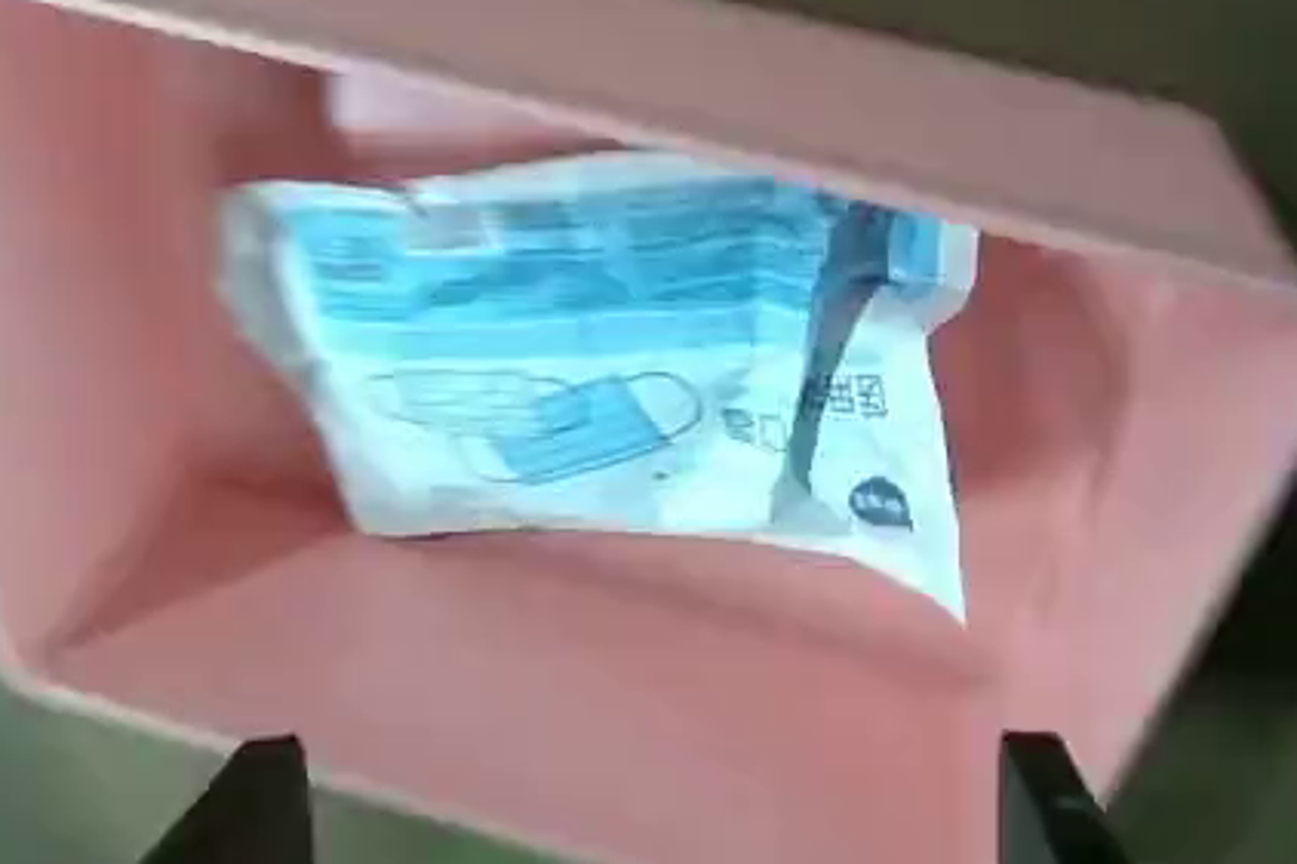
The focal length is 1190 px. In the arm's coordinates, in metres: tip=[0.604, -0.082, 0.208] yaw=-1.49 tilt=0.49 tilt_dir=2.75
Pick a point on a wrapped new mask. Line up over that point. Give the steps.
Wrapped new mask: at (603, 355)
Where the gripper would land: (857, 191)
Error right in the picture ≈ -0.071 m
Error up in the picture ≈ -0.059 m
Picture right, in the arm's axes = (cos(yaw), sin(yaw)) = (cos(-1.49), sin(-1.49)) = (0.081, -0.997)
Picture up, in the arm's axes = (-sin(yaw), cos(yaw)) = (0.997, 0.081)
Move = error right × picture right + error up × picture up = -0.071 × (0.081, -0.997) + (-0.059) × (0.997, 0.081) = (-0.065, 0.066) m
Goal = tip + move = (0.604, -0.082) + (-0.065, 0.066) = (0.539, -0.016) m
Length of the move = √((-0.065)² + 0.066²) = 0.093 m
Lined up already (within 0.02 m)? 0.093 ≥ 0.02, so no
